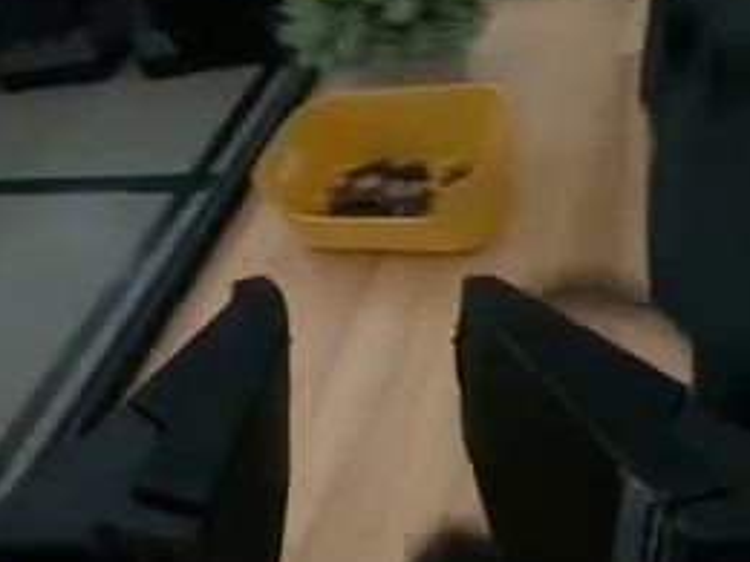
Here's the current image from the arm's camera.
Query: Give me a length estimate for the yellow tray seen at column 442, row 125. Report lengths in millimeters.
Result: Probably 164 mm.
